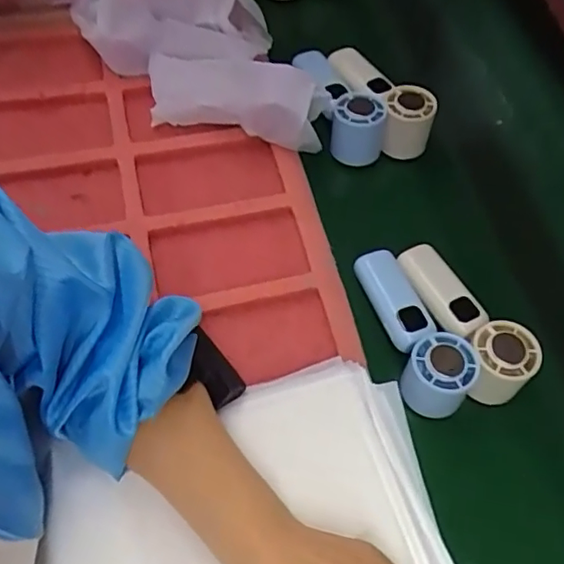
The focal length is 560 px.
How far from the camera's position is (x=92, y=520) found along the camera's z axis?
1.267ft

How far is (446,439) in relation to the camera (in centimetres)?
48.1

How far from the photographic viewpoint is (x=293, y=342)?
488 millimetres

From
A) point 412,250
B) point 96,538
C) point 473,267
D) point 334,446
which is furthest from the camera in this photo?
point 473,267

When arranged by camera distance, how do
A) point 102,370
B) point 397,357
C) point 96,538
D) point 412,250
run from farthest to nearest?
1. point 412,250
2. point 397,357
3. point 96,538
4. point 102,370

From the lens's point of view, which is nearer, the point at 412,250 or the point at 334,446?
the point at 334,446

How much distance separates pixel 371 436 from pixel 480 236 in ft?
1.009

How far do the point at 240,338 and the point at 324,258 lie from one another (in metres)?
0.106

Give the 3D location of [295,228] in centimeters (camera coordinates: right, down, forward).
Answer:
(1.3, -5.0, 52.8)

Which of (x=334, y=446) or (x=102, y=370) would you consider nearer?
(x=102, y=370)

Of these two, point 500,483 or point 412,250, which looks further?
point 412,250

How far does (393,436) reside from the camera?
1.442 feet

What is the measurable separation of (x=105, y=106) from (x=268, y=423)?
0.365 m

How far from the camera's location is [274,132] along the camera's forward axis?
542mm

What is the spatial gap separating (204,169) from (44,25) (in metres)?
0.247

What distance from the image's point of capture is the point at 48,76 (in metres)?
0.596

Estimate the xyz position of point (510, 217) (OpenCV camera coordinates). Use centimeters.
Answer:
(25.3, -7.2, 62.4)

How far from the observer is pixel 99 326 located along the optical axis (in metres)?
0.354

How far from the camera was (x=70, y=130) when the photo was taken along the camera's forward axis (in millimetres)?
567

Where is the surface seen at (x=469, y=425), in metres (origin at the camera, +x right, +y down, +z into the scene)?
(0.161, 0.123, 0.484)

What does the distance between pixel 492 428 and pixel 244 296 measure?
0.790 feet

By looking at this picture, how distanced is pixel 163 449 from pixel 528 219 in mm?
465

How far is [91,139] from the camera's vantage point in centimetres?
56.4
